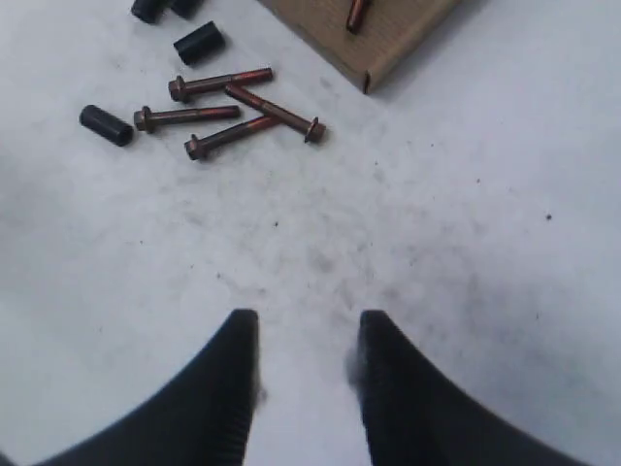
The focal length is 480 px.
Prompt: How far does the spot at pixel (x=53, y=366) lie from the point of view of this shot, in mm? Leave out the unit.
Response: 340

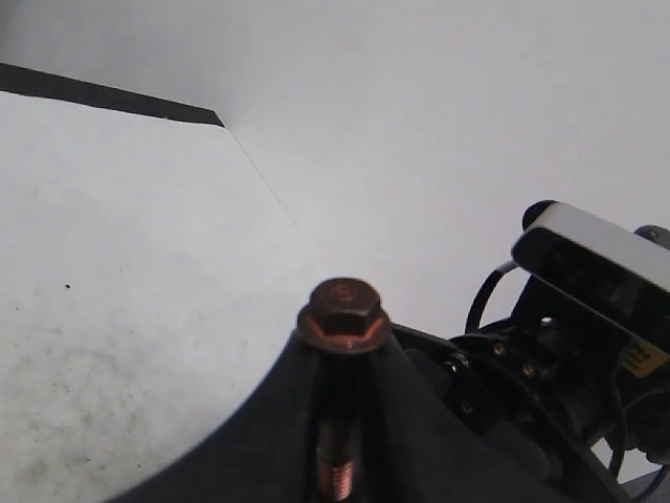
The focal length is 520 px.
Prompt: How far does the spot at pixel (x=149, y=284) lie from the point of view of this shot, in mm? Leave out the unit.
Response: 514

